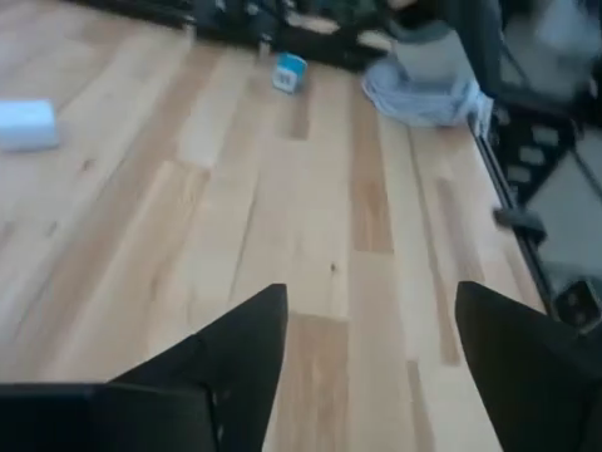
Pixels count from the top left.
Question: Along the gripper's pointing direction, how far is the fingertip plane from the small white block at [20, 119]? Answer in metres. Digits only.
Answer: 0.250

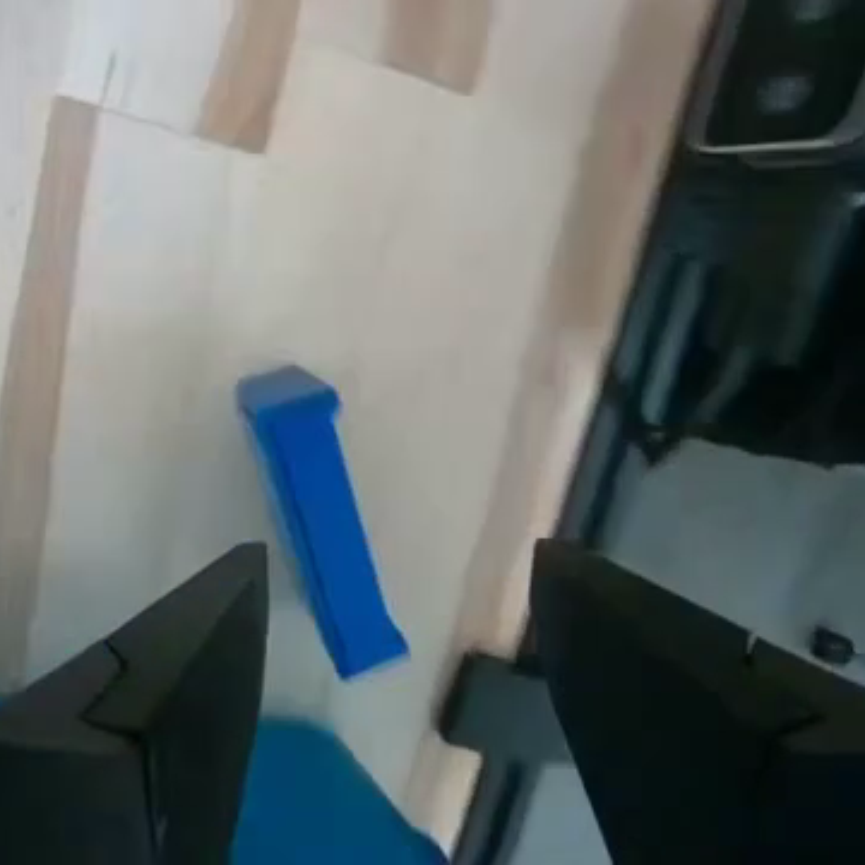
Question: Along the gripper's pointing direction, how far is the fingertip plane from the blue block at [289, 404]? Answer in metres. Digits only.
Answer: 0.046

